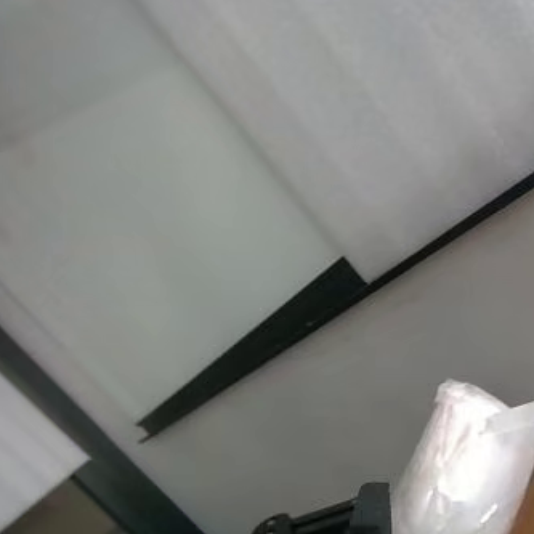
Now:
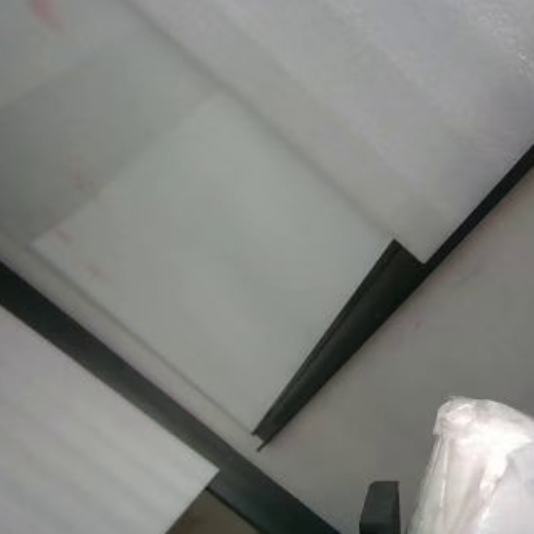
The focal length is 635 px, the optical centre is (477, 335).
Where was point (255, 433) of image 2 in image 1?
[141, 425]
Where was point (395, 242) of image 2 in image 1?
[343, 260]
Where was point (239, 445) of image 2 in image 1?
[118, 435]
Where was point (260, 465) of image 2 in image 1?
[136, 459]
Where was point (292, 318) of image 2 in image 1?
[217, 313]
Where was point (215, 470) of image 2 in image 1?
[86, 458]
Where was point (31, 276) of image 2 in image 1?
out of view
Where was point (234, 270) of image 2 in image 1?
[167, 257]
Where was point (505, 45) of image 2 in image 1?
[481, 120]
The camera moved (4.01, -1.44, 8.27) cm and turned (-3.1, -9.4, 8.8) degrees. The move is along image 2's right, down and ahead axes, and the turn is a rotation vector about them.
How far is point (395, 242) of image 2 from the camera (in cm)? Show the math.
Same point in image 1: (343, 260)
Lens distortion: small
With the camera's turn undone = (343, 260) rotated by (3.1, 9.4, -8.8) degrees = (436, 240)
Shift in x = 436 − 395 = 41 px
Pixels from centre = 436 − 477 = -41 px
Depth = (focal length × move right − pixels from centre × move ahead) ÷ shift = (635 × 4.01 − (-41) × 8.27) ÷ 41 = (2546.35 − (-339.07)) ÷ 41 = 2885.42 ÷ 41 = 70.4 cm
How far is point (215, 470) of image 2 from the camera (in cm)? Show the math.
Same point in image 1: (86, 458)
Lens distortion: too large to triangulate
Depth by eye ≈ 221.1 cm
